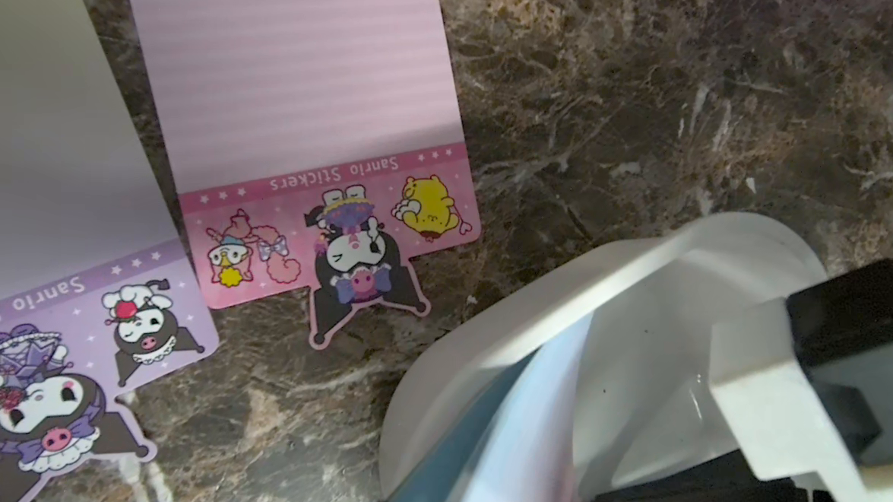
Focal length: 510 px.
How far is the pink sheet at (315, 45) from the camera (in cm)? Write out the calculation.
True size ~ 9.5 cm
Endpoints: (150, 84), (441, 17)
Size in the image = sqrt((441 - 150)**2 + (84 - 17)**2) = 299 px
Depth = focal length * true size / size in the image = 510 * 9.5 / 299 = 16.2 cm
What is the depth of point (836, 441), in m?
0.109
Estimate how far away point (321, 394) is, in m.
0.172
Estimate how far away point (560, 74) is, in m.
0.204
